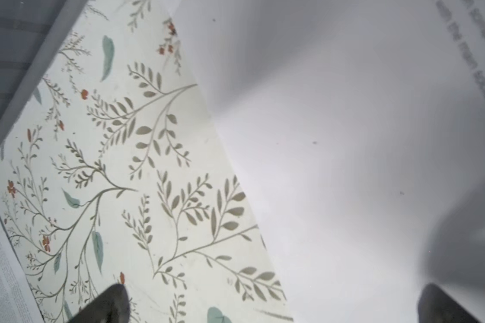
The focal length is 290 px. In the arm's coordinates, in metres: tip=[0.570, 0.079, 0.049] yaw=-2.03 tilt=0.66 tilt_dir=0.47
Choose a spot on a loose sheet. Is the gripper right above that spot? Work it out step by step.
Loose sheet: at (368, 108)
Where the gripper would land: (316, 254)
Error right in the image ≈ 0.022 m
Error up in the image ≈ 0.058 m
Image right, in the arm's axes = (cos(yaw), sin(yaw)) = (cos(-2.03), sin(-2.03)) = (-0.443, -0.896)
Image up, in the arm's axes = (-sin(yaw), cos(yaw)) = (0.896, -0.443)
Move = error right * image right + error up * image up = 0.022 * (-0.443, -0.896) + 0.058 * (0.896, -0.443) = (0.042, -0.045) m
Goal = tip + move = (0.570, 0.079) + (0.042, -0.045) = (0.612, 0.034) m
Distance to move = sqrt(0.042^2 + (-0.045)^2) = 0.062 m
Lined up (within 0.02 m)? 0.062 >= 0.02, so no
